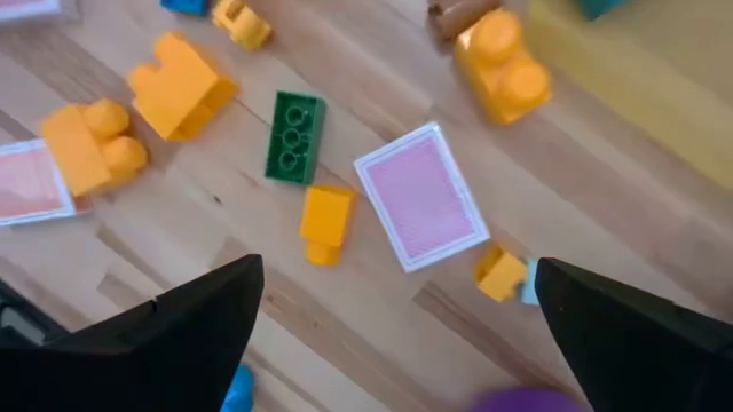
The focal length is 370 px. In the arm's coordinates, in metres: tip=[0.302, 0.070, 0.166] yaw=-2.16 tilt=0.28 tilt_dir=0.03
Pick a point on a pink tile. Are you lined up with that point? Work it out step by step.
Pink tile: pixel (423, 195)
Where the gripper would land: (418, 204)
Offset right in the image ~ 0.003 m
Offset up in the image ~ 0.006 m
Image right, in the arm's axes = (cos(yaw), sin(yaw)) = (cos(-2.16), sin(-2.16)) = (-0.556, -0.831)
Image up, in the arm's axes = (-sin(yaw), cos(yaw)) = (0.831, -0.556)
Move = offset right * image right + offset up * image up = 0.003 * (-0.556, -0.831) + 0.006 * (0.831, -0.556) = (0.003, -0.006) m
Goal = tip + move = (0.302, 0.070) + (0.003, -0.006) = (0.305, 0.064) m
Length of the move = sqrt(0.003**2 + (-0.006)**2) = 0.007 m
Lined up (within 0.02 m)? 0.007 < 0.02, so yes
